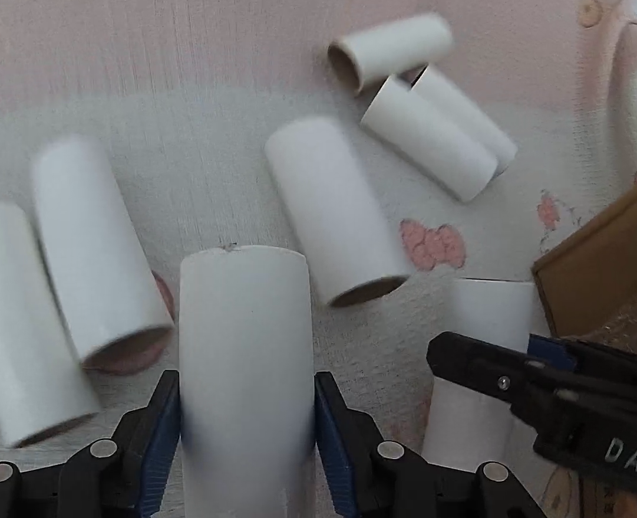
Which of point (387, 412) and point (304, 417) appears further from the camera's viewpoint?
point (387, 412)

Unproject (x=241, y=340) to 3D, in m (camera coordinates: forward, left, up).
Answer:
(0.093, 0.020, -0.021)

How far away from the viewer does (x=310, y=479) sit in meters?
0.09

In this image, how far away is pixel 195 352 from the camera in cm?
9.5

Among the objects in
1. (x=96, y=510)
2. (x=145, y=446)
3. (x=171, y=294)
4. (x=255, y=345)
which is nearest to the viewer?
(x=96, y=510)

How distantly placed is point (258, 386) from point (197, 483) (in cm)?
3.6

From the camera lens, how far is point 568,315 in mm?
218

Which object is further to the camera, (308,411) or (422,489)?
(308,411)

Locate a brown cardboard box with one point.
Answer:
(614, 250)

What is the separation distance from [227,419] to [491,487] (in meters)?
0.07

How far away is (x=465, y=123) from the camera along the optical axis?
0.786 ft

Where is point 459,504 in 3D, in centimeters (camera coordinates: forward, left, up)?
(6.3, -3.4, -5.3)

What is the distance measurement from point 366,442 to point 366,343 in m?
0.10

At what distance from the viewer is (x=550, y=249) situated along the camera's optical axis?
275 millimetres

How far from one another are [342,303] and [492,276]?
0.394 ft

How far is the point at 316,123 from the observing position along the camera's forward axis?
0.659 ft

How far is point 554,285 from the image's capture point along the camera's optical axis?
229 millimetres

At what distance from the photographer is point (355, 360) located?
0.578 feet
